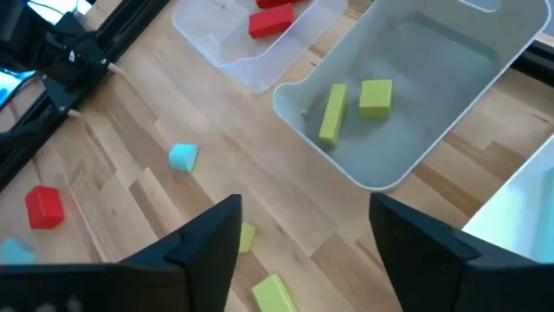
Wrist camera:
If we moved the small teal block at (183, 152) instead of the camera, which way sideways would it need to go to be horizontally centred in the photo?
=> Right
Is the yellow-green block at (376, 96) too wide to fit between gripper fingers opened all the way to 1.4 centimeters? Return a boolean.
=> True
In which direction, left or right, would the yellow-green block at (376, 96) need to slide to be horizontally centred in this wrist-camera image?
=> Left
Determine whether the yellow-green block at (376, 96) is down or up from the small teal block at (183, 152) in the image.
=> Up
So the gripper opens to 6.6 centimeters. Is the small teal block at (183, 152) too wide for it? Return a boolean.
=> False
